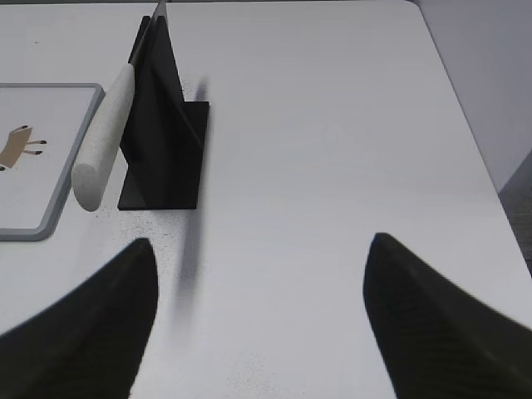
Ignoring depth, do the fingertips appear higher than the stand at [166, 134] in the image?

No.

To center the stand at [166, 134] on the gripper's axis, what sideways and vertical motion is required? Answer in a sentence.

Go 8.9 cm left and 4.7 cm down.

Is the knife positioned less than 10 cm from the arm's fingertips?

no

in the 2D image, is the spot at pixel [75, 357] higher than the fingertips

No.

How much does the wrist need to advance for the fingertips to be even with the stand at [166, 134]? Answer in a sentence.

That'd be 28.4 cm.

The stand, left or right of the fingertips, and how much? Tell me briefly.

Roughly 8.9 cm left.

